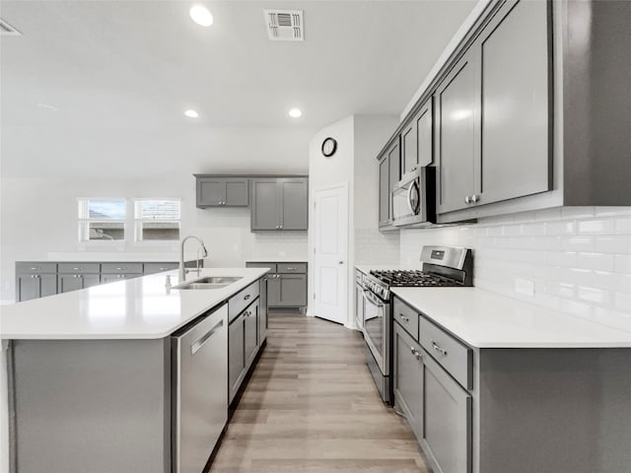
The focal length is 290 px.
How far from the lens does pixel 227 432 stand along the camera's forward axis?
1934mm

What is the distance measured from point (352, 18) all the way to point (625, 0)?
1.76m

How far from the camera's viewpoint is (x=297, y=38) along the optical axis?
2.53m

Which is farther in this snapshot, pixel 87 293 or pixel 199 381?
pixel 87 293

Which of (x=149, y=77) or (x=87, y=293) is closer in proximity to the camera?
(x=87, y=293)

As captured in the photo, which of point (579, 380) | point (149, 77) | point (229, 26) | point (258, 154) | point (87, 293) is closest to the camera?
point (579, 380)

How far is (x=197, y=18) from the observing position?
90.2 inches

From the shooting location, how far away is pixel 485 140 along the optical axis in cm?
147

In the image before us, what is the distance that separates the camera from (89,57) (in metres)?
2.84

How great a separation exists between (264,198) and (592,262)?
186 inches

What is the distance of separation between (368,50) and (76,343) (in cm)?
303

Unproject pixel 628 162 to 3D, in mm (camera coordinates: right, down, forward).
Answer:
(1079, -257, 1002)

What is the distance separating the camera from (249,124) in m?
4.42

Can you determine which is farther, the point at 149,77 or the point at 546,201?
the point at 149,77

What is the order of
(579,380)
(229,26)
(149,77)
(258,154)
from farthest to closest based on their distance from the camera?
(258,154), (149,77), (229,26), (579,380)

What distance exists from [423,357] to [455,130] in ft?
4.43

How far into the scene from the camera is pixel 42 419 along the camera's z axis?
1147 millimetres

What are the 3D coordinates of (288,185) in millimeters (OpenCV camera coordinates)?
(-500, -936, 5359)

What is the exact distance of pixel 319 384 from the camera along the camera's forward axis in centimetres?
255

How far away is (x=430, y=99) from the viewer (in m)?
2.18

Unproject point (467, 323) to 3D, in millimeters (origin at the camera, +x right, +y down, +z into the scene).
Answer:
(644, 369, 1229)

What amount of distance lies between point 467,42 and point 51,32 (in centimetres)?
330

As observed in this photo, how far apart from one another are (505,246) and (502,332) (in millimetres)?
904
